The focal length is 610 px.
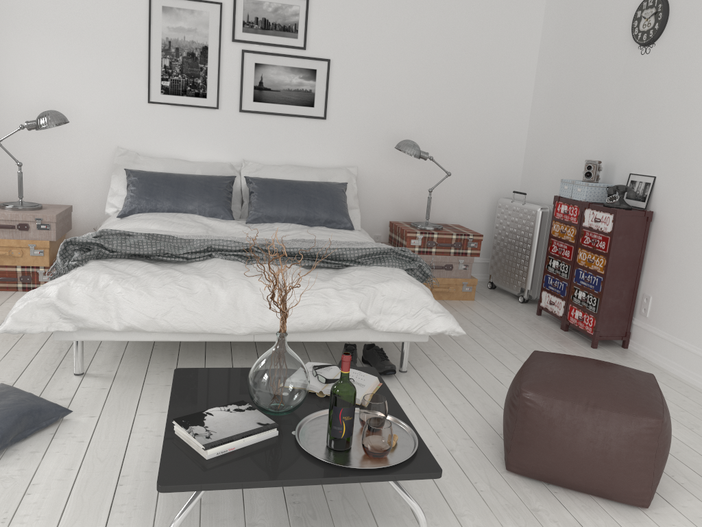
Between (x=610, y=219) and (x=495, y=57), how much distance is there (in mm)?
2112

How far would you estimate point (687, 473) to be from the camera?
2537 millimetres

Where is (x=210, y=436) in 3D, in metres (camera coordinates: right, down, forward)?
(-0.42, 0.51, 1.81)

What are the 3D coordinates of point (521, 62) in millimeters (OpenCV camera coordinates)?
(1511, -1785, 5394)

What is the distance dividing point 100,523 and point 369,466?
0.89 metres

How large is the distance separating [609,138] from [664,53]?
0.69m

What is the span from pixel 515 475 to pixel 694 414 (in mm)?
1330

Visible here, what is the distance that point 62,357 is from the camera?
10.4 feet

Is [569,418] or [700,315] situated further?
[700,315]

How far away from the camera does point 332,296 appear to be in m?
3.06

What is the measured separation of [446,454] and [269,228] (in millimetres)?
2396

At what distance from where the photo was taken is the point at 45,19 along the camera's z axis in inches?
178

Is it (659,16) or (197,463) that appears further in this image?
(659,16)

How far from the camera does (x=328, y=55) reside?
5.02 metres

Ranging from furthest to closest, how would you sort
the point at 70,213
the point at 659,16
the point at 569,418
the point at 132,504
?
1. the point at 70,213
2. the point at 659,16
3. the point at 569,418
4. the point at 132,504

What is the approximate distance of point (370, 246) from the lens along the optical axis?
3.89m

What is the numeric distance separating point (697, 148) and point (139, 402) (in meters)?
3.39

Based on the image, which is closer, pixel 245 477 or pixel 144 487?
pixel 245 477

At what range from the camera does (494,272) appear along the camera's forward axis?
539 centimetres

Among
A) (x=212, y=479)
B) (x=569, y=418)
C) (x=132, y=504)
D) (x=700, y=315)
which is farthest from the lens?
(x=700, y=315)

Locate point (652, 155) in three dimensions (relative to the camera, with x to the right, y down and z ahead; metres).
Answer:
(1.97, -0.71, 3.97)

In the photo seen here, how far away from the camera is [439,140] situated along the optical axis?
5.39m

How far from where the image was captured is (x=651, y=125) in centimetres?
399
